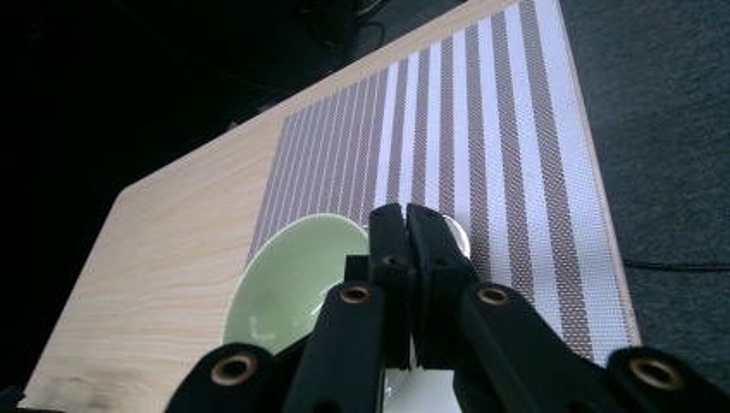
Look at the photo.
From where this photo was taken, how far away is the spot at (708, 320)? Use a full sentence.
Along the camera's viewing axis, the spot at (708, 320) is 64.7 cm out.
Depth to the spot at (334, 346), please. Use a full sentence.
Relative to the camera, the spot at (334, 346) sits at a depth of 5.7 cm.
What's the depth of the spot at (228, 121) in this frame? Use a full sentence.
From the viewpoint of this photo, the spot at (228, 121) is 174.5 cm away.
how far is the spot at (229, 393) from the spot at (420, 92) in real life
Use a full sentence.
Measured in 3D, the distance from the spot at (420, 92) to the spot at (229, 393) is 30.9 cm.
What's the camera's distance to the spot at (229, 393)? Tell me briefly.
The depth of the spot at (229, 393) is 5.0 cm.
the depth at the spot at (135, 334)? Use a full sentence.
From where the picture was taken, the spot at (135, 334) is about 44.7 cm away.
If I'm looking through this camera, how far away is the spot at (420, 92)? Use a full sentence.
The image puts the spot at (420, 92) at a depth of 32.5 cm.
